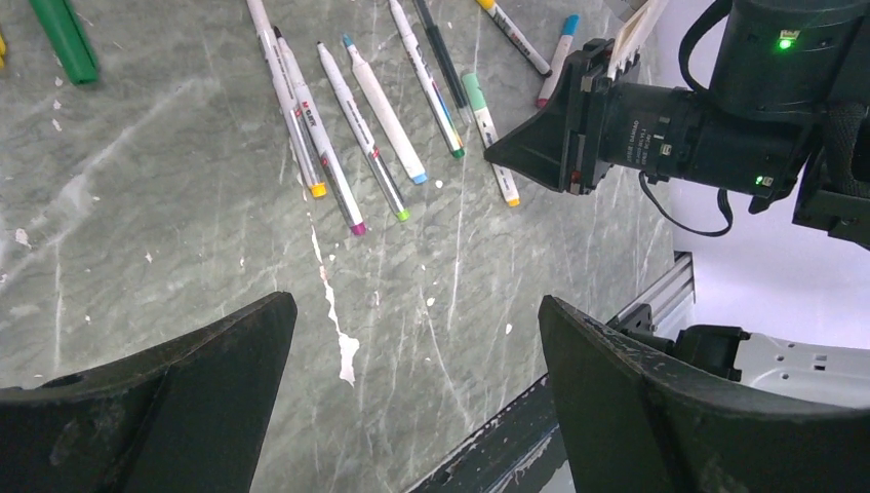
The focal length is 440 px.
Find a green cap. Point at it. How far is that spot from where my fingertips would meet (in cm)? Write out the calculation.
Where the fingertips would meet: pixel (415, 301), depth ≈ 14.9 cm
Green cap: pixel (74, 35), depth ≈ 19.6 cm
Forward = object depth − fingertip depth = 19.6 − 14.9 = 4.7 cm
Right of the fingertips ≈ -15.5 cm
Down from the fingertips ≈ -11.3 cm
Distance = √(forward² + right² + down²) = √(4.7² + (-15.5)² + (-11.3)²) = 19.7 cm
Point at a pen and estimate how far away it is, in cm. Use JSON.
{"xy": [408, 40], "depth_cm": 32.5}
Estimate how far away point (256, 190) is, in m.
0.262
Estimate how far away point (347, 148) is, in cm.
30.2
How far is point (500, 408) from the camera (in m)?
0.424
